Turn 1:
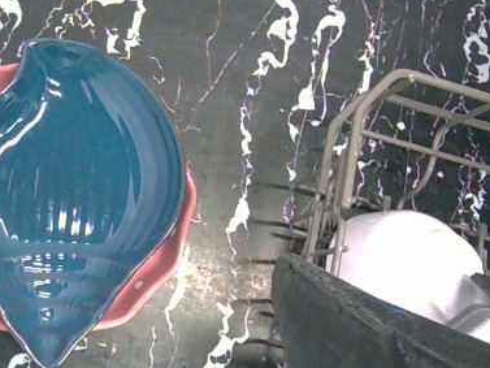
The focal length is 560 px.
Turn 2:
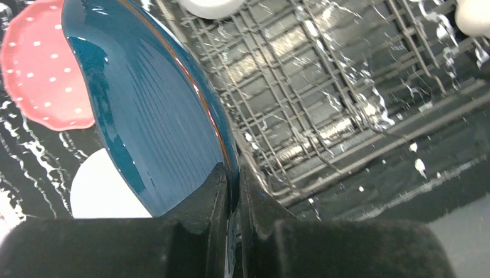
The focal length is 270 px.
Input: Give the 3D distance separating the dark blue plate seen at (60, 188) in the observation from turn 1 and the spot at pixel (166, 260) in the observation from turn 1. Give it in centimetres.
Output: About 8.8 cm
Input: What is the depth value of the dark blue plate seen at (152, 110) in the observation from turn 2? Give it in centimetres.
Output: About 16.1 cm
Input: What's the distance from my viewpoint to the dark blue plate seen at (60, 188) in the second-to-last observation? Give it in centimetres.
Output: About 34.5 cm
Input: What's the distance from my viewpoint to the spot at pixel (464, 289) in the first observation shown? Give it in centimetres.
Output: About 39.1 cm
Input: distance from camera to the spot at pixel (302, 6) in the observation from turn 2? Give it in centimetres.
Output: About 38.8 cm
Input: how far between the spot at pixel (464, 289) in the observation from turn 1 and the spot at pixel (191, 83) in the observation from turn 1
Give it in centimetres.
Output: About 23.2 cm
